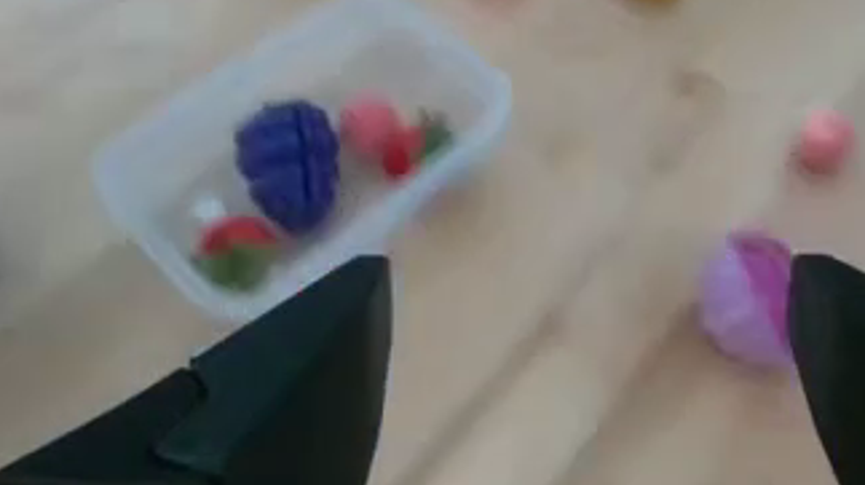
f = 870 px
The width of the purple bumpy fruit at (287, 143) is 4.5 centimetres.
